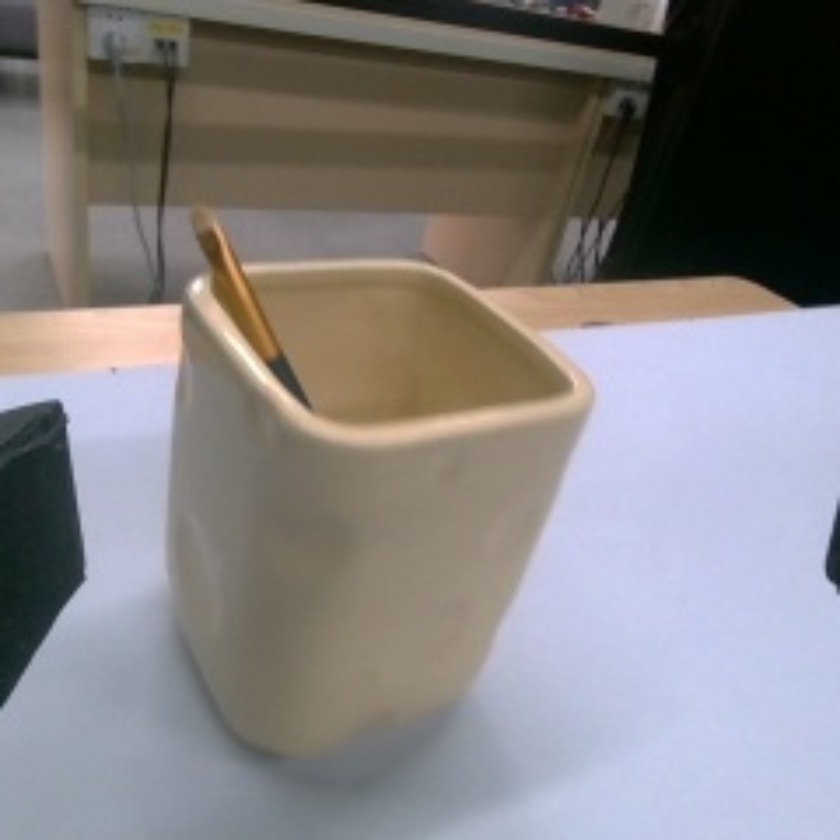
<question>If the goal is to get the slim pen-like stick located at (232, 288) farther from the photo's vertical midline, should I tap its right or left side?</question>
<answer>right</answer>
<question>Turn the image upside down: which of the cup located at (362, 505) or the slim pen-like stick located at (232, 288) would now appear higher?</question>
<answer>the cup</answer>
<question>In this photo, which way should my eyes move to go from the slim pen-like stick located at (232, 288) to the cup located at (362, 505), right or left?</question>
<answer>right</answer>
